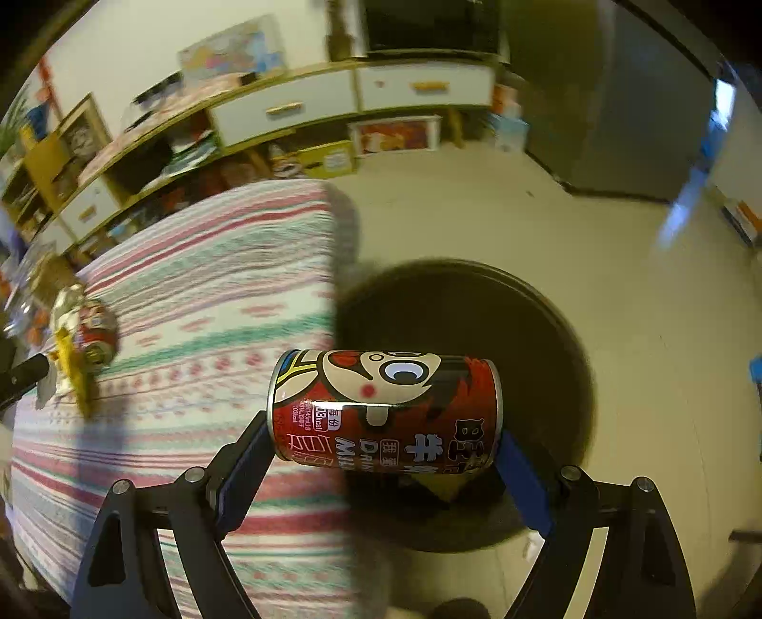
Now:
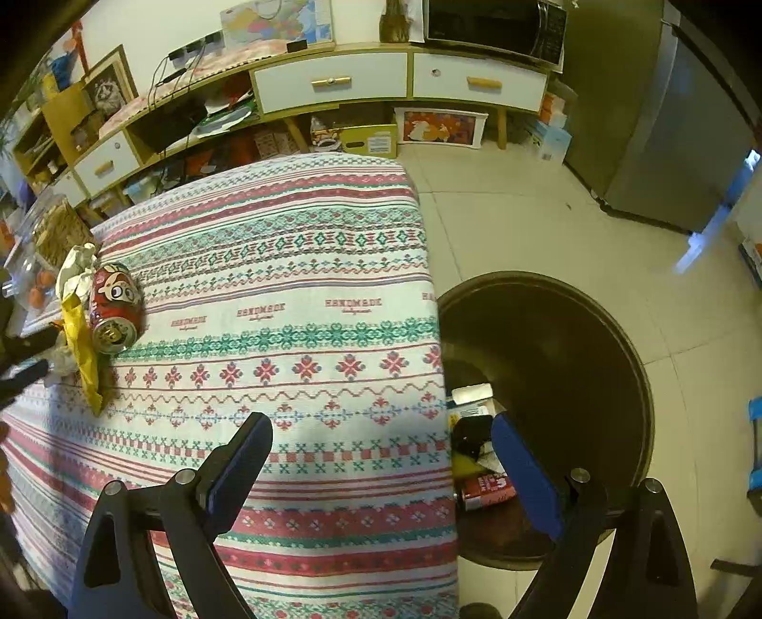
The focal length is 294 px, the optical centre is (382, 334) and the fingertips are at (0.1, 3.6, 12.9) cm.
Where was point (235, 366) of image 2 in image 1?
[177, 368]
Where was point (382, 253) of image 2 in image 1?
[291, 263]
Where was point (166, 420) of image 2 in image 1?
[134, 417]
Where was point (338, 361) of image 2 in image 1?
[245, 356]
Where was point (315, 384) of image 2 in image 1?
[228, 376]
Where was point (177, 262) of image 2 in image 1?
[143, 293]
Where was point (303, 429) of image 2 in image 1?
[218, 411]
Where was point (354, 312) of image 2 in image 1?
[262, 316]
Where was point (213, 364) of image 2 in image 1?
[163, 369]
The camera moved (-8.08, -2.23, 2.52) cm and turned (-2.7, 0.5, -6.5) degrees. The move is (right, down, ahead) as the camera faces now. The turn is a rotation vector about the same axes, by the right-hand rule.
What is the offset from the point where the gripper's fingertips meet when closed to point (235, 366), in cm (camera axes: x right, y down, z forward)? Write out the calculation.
Same point in image 1: (177, 368)
Lens distortion: too large to triangulate
Depth by eye ≈ 18.4 cm
Right of the camera ≈ -10.1 cm
Down from the camera ≈ 2.2 cm
From the fingertips = (right, down, depth) - fingertips = (-10.1, 2.2, 18.4) - (0.1, 3.6, 12.9) = (-10.2, -1.4, 5.5) cm
Between the fingers? no
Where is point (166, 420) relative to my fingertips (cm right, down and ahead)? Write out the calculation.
Same point in image 1: (134, 417)
Lens distortion: noticeable, but triangulation still works here
Without the rotation = (134, 417) rotated by (2.7, -0.5, 6.5) degrees = (125, 374)
Disparity in y = 374 - 420 = -46 px
Pixels from centre = 374 - 334 = 40 px
Depth = (focal length * move down - pixels from centre * move ahead) / disparity = (294 * (-2.23) - 40 * 2.52) / (-46) = (-655.62 - 100.8) / (-46) = -756.42 / (-46) = 16.4 cm
Right of the camera ≈ -15.7 cm
Down from the camera ≈ 6.3 cm
From the fingertips = (right, down, depth) - fingertips = (-15.7, 6.3, 16.4) - (0.1, 3.6, 12.9) = (-15.8, 2.7, 3.5) cm
Between the fingers? no
